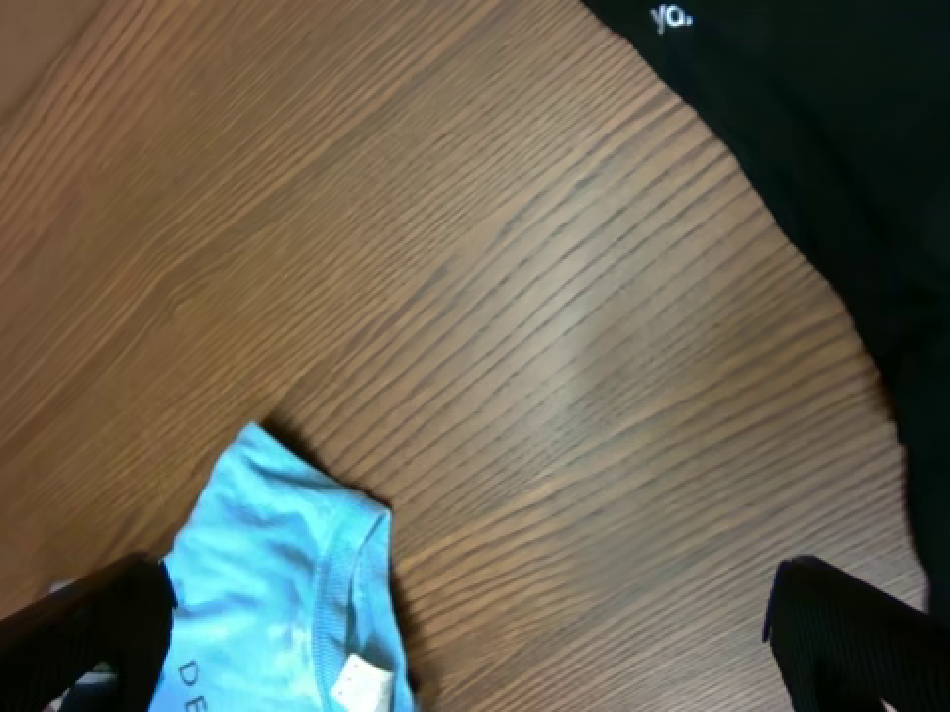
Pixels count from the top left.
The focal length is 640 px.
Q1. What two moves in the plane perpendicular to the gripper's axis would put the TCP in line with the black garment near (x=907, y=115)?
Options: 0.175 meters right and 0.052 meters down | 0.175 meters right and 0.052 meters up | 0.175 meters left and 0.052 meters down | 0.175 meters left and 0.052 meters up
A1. 0.175 meters right and 0.052 meters up

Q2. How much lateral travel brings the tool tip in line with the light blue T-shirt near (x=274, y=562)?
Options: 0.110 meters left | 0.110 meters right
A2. 0.110 meters left

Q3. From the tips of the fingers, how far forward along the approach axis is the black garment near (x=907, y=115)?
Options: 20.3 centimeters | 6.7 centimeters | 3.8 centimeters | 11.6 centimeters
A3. 20.3 centimeters

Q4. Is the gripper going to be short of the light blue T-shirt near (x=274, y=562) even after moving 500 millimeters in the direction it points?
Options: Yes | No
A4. No

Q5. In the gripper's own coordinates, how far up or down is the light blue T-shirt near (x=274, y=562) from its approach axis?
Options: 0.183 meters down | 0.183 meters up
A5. 0.183 meters down

